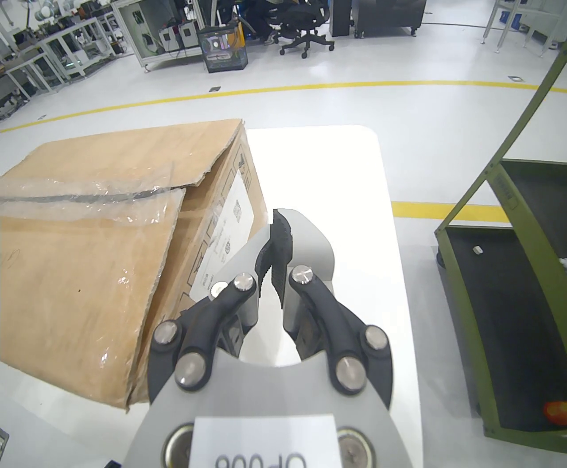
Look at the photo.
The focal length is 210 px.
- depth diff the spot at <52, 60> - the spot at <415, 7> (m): 0.9
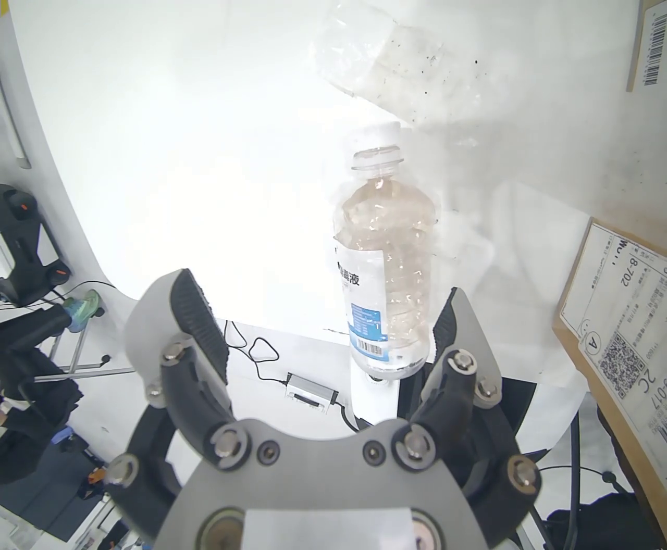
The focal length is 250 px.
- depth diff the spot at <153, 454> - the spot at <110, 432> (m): -2.7
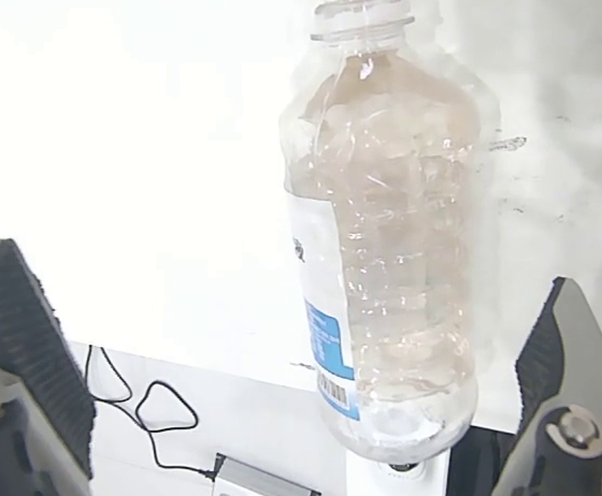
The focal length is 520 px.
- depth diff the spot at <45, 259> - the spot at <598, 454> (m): 0.2
